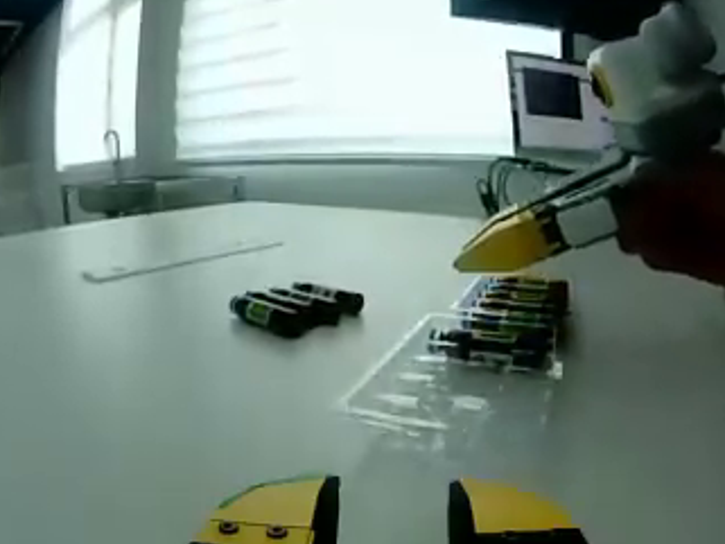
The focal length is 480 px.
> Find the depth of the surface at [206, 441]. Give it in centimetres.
Approx. 21.5 centimetres.
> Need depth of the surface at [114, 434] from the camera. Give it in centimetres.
Approx. 21.4 centimetres.
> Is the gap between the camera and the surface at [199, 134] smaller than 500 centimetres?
Yes.
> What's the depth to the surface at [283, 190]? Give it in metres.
Approx. 1.943 metres.
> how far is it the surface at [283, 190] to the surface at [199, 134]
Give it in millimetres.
Approx. 720 millimetres.
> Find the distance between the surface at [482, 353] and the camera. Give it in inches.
Approx. 11.1 inches.
